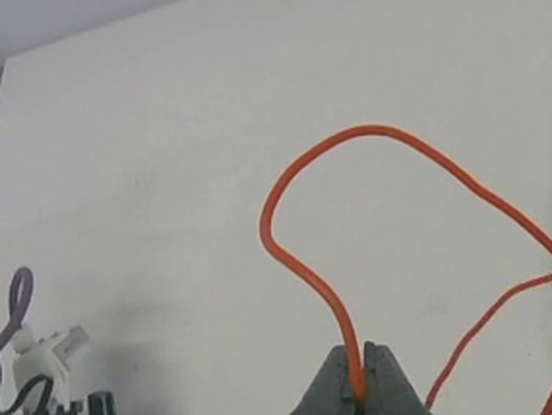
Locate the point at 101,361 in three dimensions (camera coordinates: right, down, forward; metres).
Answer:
(-0.173, 0.155, 0.770)

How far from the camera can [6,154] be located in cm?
97.9

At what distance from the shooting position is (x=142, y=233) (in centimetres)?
80.5

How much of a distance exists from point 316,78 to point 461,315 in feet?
0.959

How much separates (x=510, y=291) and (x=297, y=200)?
0.744 feet

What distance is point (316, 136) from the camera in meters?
0.728

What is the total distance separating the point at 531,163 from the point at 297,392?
272mm

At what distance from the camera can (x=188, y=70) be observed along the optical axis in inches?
33.75

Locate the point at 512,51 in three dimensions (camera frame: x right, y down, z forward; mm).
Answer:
(205, -135, 646)

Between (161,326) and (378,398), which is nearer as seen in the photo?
(378,398)

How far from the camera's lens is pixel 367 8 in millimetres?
752

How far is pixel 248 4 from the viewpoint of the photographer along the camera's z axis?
84.4cm

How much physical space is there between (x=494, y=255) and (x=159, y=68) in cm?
46.6

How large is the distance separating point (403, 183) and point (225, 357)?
22.5cm

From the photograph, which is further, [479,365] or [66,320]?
[66,320]

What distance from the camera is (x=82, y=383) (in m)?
0.774

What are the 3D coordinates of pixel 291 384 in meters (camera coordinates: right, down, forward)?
(0.014, 0.152, 0.640)

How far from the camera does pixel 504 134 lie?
621 millimetres

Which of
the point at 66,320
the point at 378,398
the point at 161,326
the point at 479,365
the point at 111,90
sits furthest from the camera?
the point at 111,90

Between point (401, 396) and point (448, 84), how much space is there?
59.1 centimetres

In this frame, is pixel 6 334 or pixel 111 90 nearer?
pixel 6 334

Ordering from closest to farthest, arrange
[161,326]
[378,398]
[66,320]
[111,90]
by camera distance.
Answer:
[378,398] < [161,326] < [66,320] < [111,90]

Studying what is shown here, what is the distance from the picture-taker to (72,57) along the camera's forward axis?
38.46 inches
